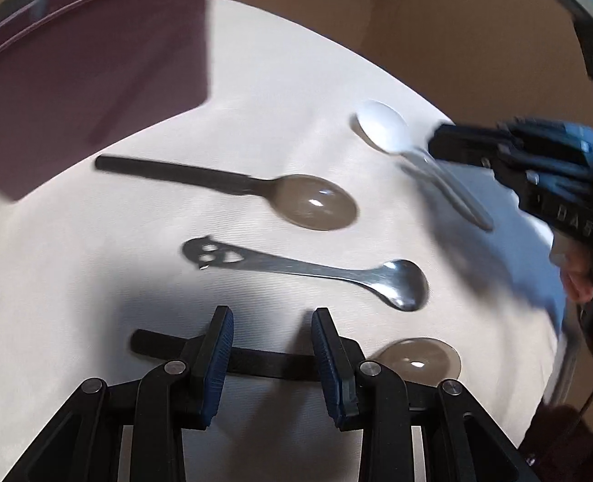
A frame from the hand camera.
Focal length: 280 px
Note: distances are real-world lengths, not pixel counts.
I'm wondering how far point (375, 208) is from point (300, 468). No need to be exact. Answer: About 5 inches.
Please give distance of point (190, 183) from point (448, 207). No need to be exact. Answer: About 6 inches.
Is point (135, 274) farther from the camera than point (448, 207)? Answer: No.
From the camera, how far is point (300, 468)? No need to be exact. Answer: About 4 inches.
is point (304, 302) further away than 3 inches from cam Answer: Yes.
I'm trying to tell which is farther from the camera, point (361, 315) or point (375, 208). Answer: Point (375, 208).
